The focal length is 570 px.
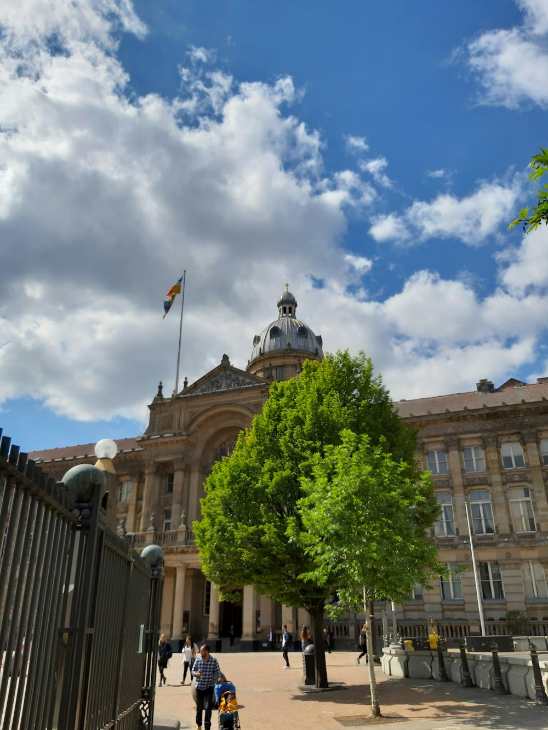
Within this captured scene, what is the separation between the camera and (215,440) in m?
48.2

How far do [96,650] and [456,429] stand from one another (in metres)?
40.8

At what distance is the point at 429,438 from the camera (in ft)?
142

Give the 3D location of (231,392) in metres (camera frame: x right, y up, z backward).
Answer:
(-3.46, -2.28, -46.50)

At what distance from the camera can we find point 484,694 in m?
16.0

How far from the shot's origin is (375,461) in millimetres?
17688

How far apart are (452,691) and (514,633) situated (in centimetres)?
2162

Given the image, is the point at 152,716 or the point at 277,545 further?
the point at 277,545

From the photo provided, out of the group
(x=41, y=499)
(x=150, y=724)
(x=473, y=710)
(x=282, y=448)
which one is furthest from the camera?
(x=282, y=448)

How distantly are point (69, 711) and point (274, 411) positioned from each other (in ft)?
67.7

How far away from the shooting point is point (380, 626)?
3981 centimetres

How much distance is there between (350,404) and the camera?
24.3 meters

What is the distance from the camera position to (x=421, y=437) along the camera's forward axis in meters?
43.4

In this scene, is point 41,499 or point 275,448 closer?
point 41,499

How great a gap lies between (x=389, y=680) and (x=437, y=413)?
25771mm

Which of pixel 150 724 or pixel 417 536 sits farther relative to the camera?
pixel 417 536

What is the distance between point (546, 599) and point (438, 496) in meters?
9.26

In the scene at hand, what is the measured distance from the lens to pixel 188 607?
142 ft

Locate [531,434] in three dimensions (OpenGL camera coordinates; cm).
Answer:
(1861, -498, -4119)

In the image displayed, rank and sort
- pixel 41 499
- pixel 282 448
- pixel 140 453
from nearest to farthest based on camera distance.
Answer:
pixel 41 499 < pixel 282 448 < pixel 140 453

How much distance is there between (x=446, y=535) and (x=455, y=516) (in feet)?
4.85

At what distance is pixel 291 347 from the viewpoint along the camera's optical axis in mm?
61344

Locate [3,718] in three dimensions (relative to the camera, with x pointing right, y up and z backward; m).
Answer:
(-1.82, -2.38, -3.84)
